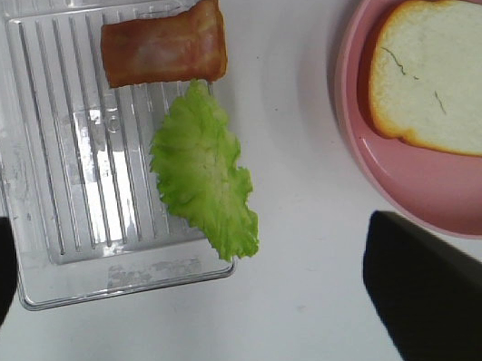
Q: Are the gripper and the lettuce aligned to within 0.03m? Return a boolean.
A: false
Q: Is the lettuce beyond where the jaws end up after a 0.12m advance along their pointing direction? Return a boolean.
A: true
